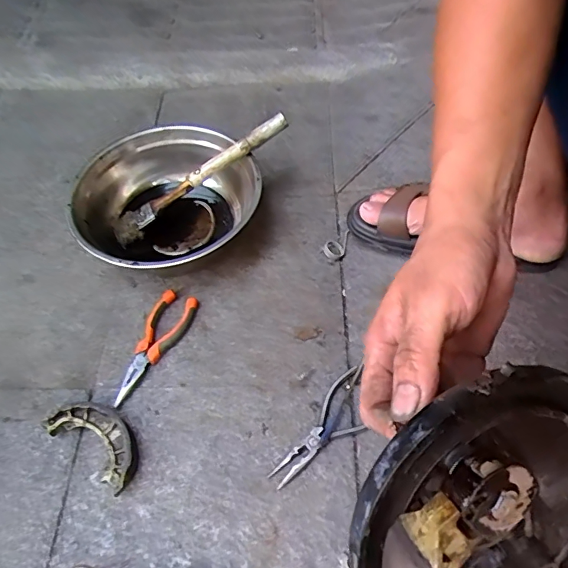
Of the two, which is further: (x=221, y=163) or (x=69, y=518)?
(x=221, y=163)

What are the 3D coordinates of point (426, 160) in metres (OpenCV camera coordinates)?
(0.218, -0.189, 0.710)

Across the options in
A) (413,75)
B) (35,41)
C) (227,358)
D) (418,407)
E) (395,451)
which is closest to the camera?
(395,451)

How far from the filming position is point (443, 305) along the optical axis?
0.238m

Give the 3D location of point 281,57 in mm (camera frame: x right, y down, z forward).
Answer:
(-4, -419, 859)

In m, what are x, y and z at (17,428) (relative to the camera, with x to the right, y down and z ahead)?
(-0.296, 0.161, 0.516)

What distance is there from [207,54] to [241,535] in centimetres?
77.1

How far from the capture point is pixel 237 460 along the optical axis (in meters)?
0.492

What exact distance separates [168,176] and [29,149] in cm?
25.5

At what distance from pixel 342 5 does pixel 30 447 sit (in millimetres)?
981

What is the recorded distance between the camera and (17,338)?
58.2 cm

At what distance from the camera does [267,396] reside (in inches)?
20.84

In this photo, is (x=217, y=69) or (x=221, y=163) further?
(x=217, y=69)

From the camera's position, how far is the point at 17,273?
0.627 metres

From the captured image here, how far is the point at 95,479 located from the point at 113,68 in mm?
707

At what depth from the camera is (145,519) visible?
466 mm

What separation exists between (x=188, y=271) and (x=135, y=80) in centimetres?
44.1

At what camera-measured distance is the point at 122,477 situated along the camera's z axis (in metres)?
0.466

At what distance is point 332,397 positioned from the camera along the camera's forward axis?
521 millimetres

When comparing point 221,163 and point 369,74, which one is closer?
point 221,163

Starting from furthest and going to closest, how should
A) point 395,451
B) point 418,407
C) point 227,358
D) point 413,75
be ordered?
point 413,75
point 227,358
point 418,407
point 395,451

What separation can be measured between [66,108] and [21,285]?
0.363 m

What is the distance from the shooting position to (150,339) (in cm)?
55.8
